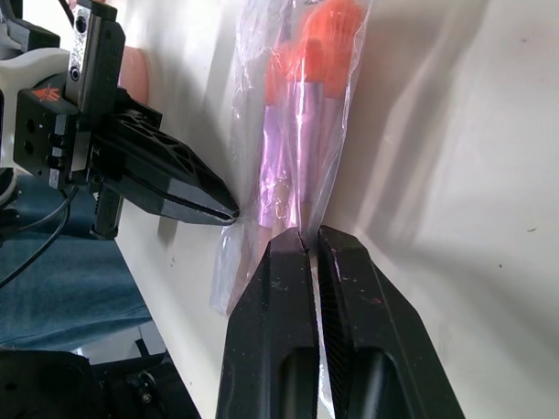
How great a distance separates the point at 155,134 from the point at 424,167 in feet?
0.398

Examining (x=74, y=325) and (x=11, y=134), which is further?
(x=74, y=325)

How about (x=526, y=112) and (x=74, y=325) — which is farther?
(x=74, y=325)

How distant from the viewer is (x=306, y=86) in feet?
0.321

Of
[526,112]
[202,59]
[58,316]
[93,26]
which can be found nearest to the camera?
[526,112]

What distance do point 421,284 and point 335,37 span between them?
0.068m

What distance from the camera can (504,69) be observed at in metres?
0.076

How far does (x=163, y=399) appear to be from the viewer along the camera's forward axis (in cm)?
29.9

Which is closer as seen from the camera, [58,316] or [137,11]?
[137,11]

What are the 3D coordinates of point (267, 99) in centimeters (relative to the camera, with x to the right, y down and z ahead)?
(-0.4, -3.5, 11.4)

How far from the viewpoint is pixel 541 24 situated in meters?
0.071

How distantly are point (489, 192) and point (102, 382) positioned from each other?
338mm

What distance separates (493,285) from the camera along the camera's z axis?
3.15 inches

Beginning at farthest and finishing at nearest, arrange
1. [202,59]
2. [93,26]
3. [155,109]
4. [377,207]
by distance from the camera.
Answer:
1. [155,109]
2. [202,59]
3. [93,26]
4. [377,207]

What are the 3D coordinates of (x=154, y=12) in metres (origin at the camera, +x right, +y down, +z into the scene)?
(-0.076, -0.120, 0.215)

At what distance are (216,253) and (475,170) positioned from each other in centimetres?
11.6

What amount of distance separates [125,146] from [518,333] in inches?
5.94

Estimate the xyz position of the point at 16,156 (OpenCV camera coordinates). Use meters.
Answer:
(-0.122, -0.024, 0.164)

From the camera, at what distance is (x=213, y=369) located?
0.180m

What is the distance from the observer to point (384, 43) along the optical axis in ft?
0.303

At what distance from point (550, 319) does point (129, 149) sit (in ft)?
0.499

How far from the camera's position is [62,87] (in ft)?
0.530

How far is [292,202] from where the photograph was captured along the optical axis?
11.0cm
